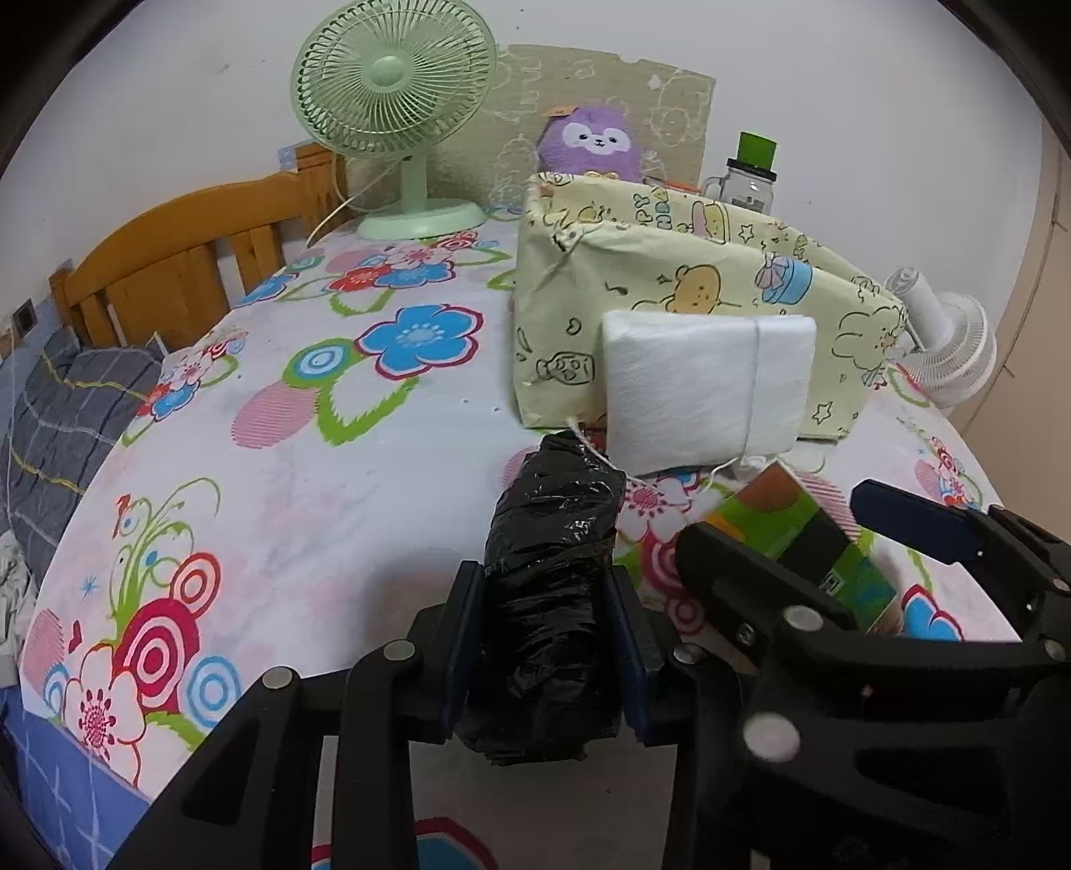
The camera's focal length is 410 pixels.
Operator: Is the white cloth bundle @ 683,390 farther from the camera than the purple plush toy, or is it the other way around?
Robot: purple plush toy
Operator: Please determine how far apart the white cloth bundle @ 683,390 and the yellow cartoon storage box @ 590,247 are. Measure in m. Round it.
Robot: 0.06
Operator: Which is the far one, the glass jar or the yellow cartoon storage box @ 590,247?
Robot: glass jar
